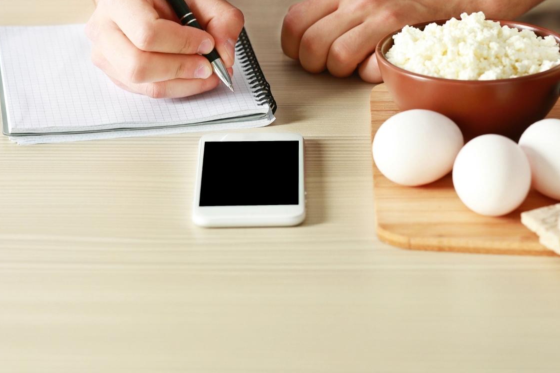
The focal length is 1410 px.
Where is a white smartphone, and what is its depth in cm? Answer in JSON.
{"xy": [250, 180], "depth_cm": 78.7}
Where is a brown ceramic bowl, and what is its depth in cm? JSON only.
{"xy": [480, 93], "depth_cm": 78.1}
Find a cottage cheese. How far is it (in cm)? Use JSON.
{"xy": [473, 50], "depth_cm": 79.9}
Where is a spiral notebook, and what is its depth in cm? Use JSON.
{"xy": [101, 104], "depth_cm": 88.9}
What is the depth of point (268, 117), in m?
0.870
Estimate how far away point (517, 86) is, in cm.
78.2
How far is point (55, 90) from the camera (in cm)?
91.1
